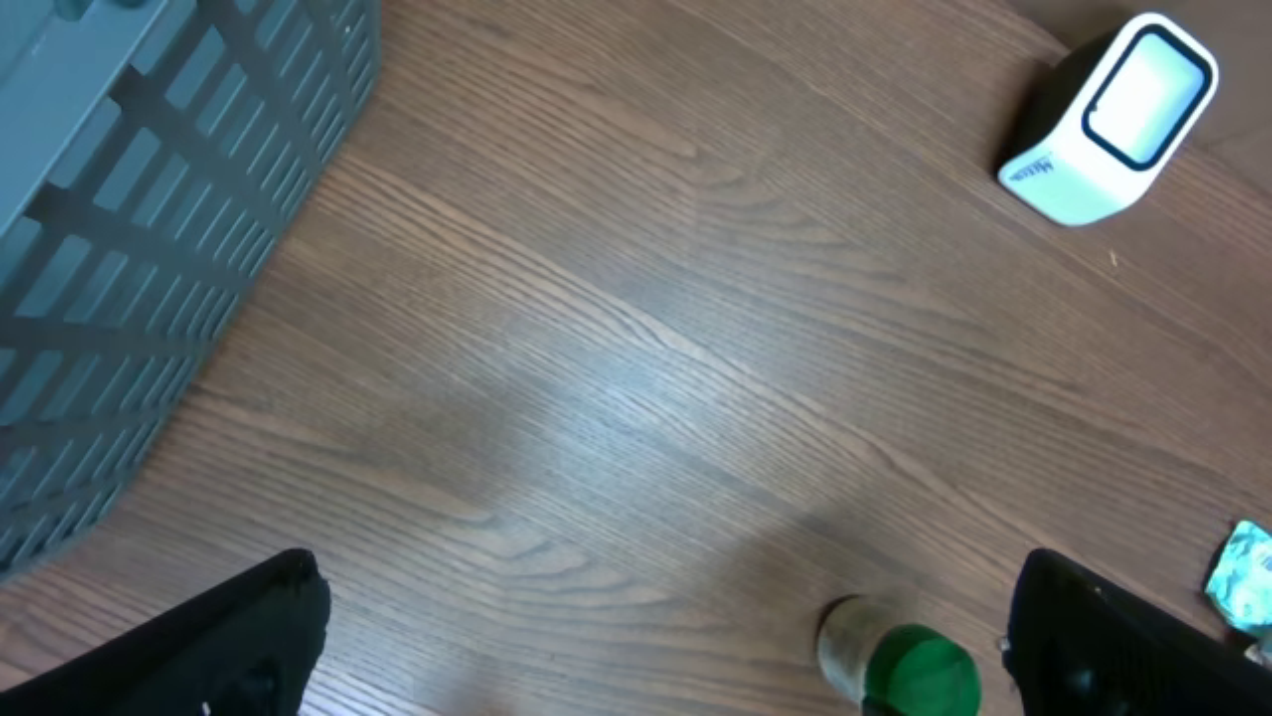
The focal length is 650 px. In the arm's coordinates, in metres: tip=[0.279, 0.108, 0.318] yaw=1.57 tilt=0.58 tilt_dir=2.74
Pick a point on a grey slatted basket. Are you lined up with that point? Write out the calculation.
Grey slatted basket: pixel (183, 102)
Where the gripper would land: (506, 447)
Gap right in the picture ~ -0.110 m
Gap up in the picture ~ 0.116 m
Picture right, in the arm's axes = (cos(yaw), sin(yaw)) = (cos(1.57), sin(1.57)) = (0.001, 1.000)
Picture up, in the arm's axes = (-sin(yaw), cos(yaw)) = (-1.000, 0.001)
Move = gap right * picture right + gap up * picture up = -0.110 * (0.001, 1.000) + 0.116 * (-1.000, 0.001) = (-0.116, -0.110) m
Goal = tip + move = (0.279, 0.108) + (-0.116, -0.110) = (0.163, -0.002) m
Distance to move = sqrt((-0.116)**2 + (-0.110)**2) = 0.160 m
Lined up (within 0.02 m)? 0.160 >= 0.02, so no
